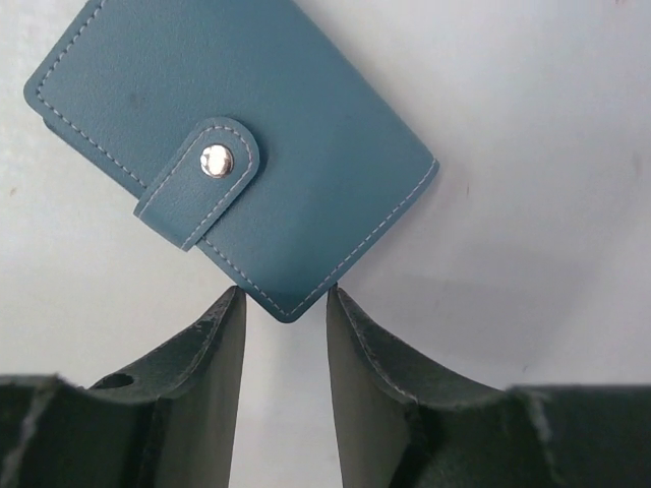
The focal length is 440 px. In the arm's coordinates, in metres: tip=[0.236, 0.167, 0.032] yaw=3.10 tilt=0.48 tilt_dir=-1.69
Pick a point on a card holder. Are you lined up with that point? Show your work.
Card holder: at (203, 94)
Where the gripper would land: (284, 293)
Gap right in the image ~ -0.023 m
Gap up in the image ~ 0.065 m
Image right, in the arm's axes = (cos(yaw), sin(yaw)) = (cos(3.10), sin(3.10)) = (-0.999, 0.042)
Image up, in the arm's axes = (-sin(yaw), cos(yaw)) = (-0.042, -0.999)
Move = gap right * image right + gap up * image up = -0.023 * (-0.999, 0.042) + 0.065 * (-0.042, -0.999) = (0.020, -0.066) m
New position = tip + move = (0.236, 0.167) + (0.020, -0.066) = (0.256, 0.101) m
Length of the move = sqrt(0.020**2 + (-0.066)**2) = 0.069 m
Lined up (within 0.02 m)? 0.069 >= 0.02, so no
